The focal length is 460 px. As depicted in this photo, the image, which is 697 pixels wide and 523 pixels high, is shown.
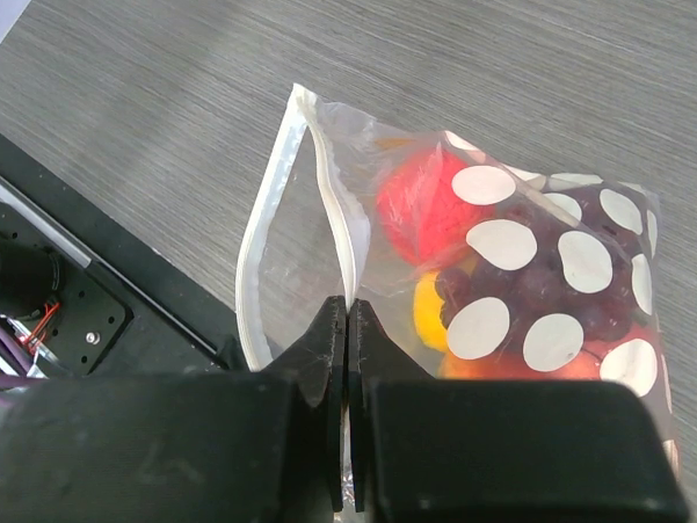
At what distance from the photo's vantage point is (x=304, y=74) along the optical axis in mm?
393

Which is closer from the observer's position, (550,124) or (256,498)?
(256,498)

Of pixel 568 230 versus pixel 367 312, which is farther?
pixel 568 230

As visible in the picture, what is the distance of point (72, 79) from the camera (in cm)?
45.8

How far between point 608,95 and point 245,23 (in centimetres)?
31.7

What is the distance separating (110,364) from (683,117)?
483mm

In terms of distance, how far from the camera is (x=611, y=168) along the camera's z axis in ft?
1.044

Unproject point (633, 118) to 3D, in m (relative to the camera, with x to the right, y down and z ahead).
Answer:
(0.207, -0.103, 0.321)

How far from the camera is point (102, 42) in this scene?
457 millimetres

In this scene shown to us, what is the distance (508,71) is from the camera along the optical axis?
13.77 inches

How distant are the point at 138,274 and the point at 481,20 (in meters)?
0.363

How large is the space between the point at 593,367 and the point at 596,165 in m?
0.181

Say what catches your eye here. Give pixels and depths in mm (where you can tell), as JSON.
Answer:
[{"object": "bag", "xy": [542, 270], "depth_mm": 204}, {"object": "red fruit", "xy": [430, 206]}]

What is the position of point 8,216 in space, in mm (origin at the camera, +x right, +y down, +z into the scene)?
(-322, -43, 433)

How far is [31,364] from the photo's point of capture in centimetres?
41.2

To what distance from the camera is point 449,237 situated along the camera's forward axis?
0.694ft

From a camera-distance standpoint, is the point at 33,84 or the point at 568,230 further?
the point at 33,84

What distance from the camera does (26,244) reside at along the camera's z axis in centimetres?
42.0
